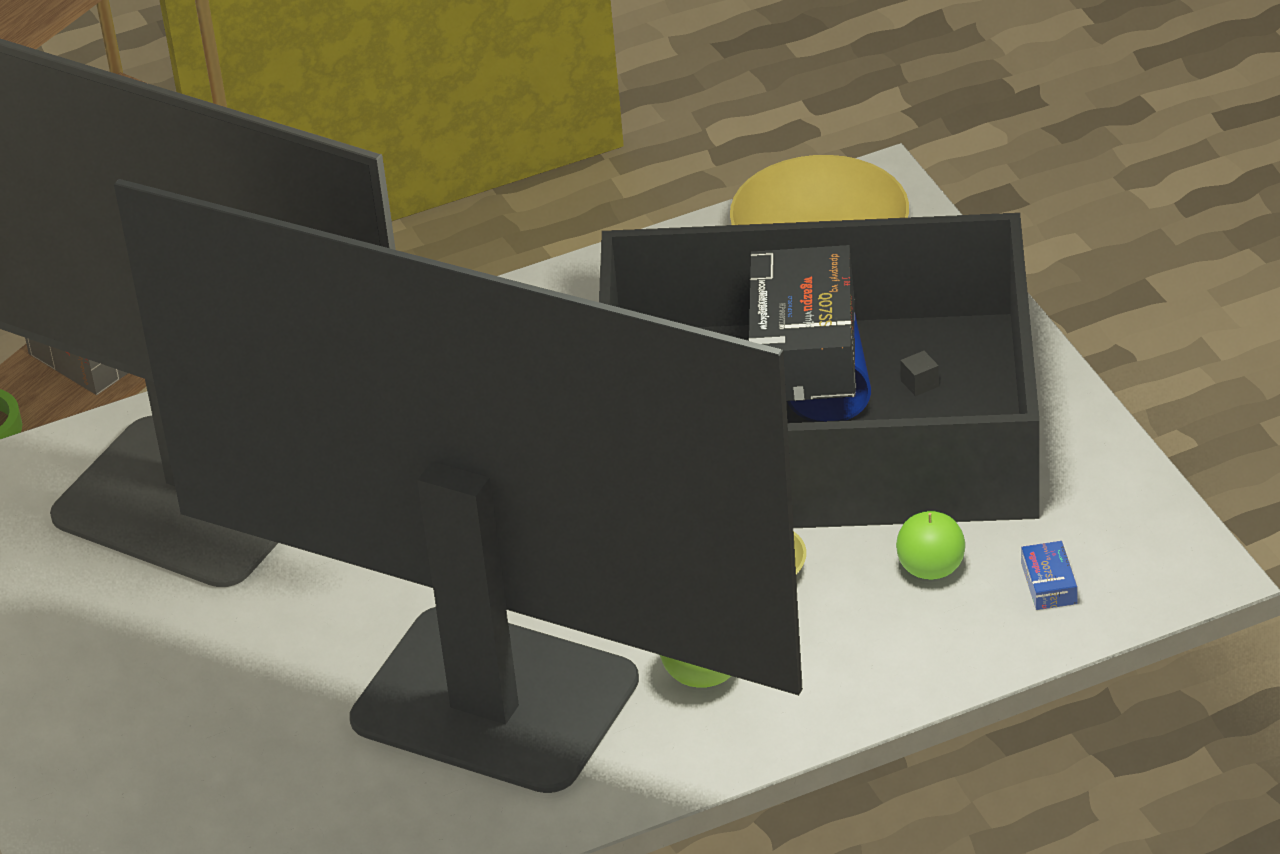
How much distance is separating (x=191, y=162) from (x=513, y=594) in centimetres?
46.0

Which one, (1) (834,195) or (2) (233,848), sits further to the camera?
(1) (834,195)

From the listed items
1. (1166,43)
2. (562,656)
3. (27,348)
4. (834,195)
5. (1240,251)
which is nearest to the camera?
(562,656)

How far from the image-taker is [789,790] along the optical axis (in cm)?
326.2

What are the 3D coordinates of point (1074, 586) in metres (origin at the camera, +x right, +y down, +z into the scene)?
(0.386, 0.142, 3.370)

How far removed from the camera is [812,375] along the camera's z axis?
3.468 metres

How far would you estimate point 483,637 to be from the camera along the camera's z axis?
3.245 metres

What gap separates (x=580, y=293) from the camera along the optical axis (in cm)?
376.1

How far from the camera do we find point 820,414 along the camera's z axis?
3589 millimetres

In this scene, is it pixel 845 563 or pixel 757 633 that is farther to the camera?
pixel 845 563

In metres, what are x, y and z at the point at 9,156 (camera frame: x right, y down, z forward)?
(-0.560, -0.240, 3.370)

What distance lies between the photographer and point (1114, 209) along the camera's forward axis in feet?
16.230

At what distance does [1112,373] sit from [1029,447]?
1314mm

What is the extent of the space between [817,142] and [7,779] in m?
2.070

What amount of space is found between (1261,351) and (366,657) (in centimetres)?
169.2

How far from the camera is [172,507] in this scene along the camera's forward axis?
3550 millimetres

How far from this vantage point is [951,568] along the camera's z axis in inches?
133.79
